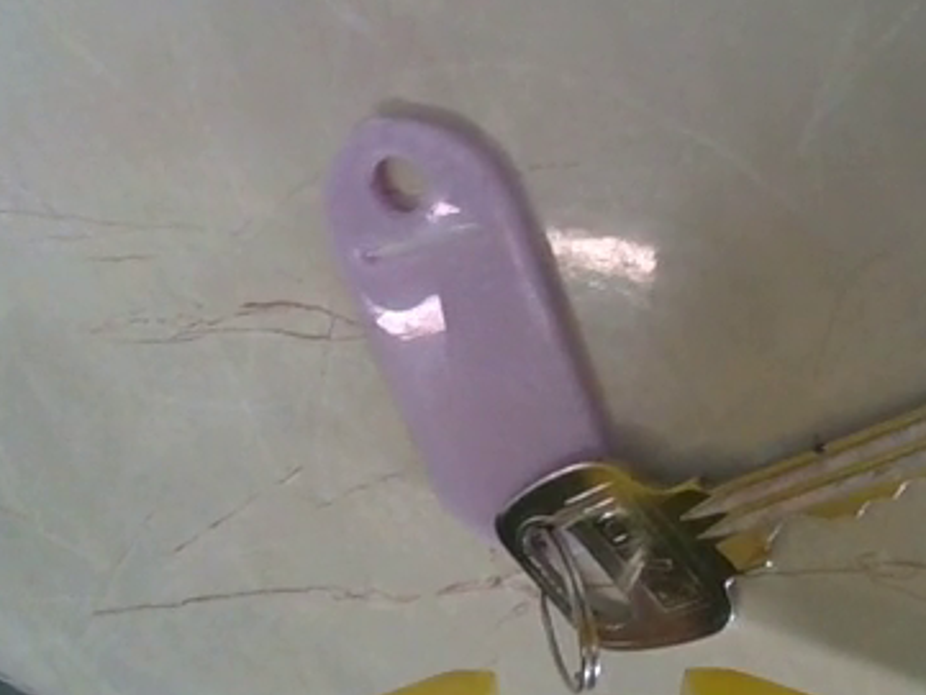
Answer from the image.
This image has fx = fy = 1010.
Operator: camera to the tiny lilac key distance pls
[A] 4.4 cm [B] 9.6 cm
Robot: B
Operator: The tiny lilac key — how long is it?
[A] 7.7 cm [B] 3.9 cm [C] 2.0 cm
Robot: B
